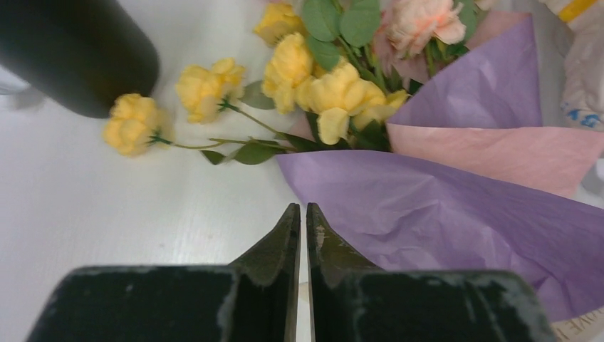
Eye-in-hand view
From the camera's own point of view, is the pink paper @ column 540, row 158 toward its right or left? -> right
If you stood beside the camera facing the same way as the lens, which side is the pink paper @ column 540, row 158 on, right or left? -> right
